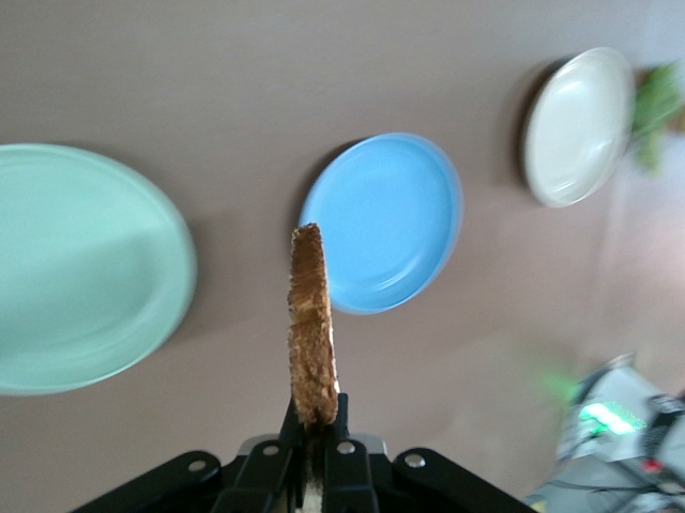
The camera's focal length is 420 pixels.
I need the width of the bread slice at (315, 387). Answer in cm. Around 1.3 cm.
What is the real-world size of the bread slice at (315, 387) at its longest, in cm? Around 7.3 cm.
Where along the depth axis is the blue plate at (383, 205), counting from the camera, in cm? Around 46.7 cm.
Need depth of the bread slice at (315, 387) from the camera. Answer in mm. Around 128 mm.
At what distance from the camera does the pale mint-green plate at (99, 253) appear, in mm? Around 343 mm.
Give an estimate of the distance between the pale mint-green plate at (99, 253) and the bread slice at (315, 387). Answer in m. Around 0.295 m.
